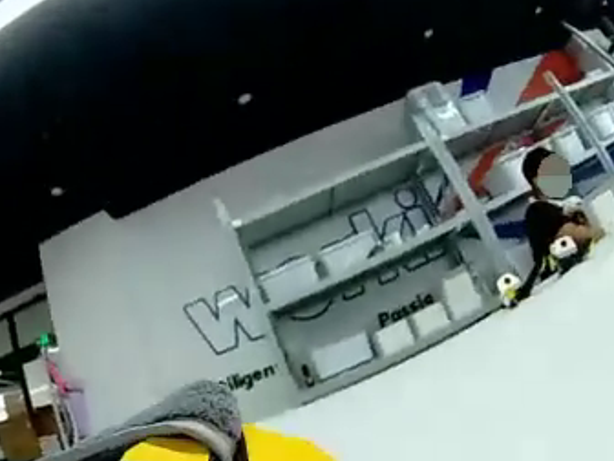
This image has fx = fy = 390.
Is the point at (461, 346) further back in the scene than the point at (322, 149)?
No
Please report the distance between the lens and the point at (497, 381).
0.39 metres
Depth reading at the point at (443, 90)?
2.67 metres
